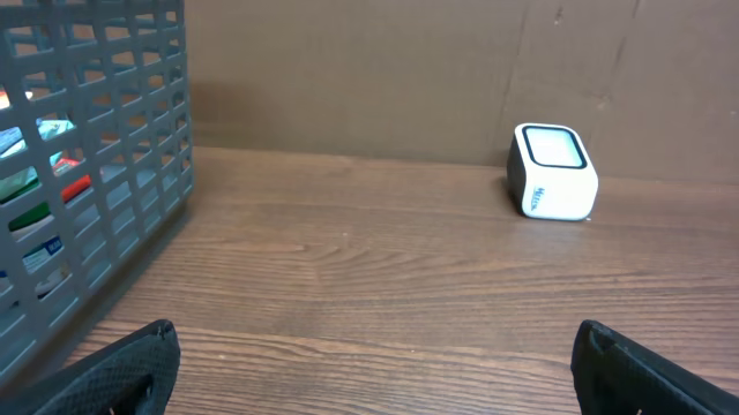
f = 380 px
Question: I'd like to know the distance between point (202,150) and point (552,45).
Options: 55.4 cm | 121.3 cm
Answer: 55.4 cm

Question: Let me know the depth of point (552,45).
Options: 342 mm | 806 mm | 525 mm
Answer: 525 mm

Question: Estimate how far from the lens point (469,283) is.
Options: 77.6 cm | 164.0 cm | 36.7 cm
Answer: 36.7 cm

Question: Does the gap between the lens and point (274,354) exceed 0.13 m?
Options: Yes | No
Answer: Yes

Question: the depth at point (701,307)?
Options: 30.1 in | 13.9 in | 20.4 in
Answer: 13.9 in

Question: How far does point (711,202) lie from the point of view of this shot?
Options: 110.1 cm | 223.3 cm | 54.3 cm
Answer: 54.3 cm

